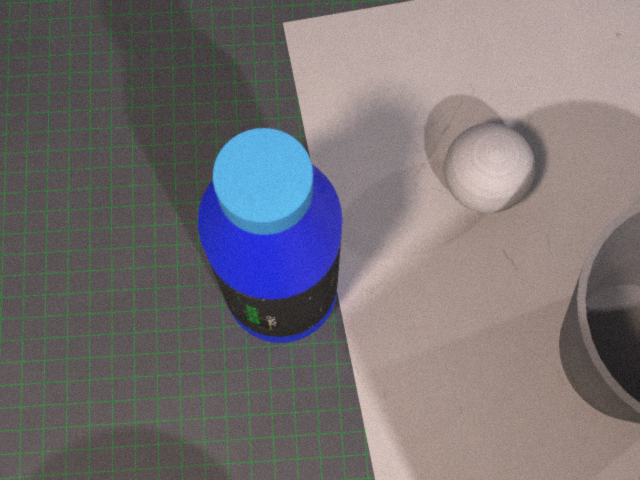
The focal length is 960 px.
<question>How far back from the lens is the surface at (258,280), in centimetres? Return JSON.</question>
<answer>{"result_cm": 32.2}</answer>
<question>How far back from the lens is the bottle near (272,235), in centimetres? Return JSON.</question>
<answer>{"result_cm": 30.3}</answer>
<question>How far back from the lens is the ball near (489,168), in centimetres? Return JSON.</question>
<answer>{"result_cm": 40.6}</answer>
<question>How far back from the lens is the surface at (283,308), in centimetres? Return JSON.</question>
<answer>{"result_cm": 35.5}</answer>
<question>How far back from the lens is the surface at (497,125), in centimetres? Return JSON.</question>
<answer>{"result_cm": 41.7}</answer>
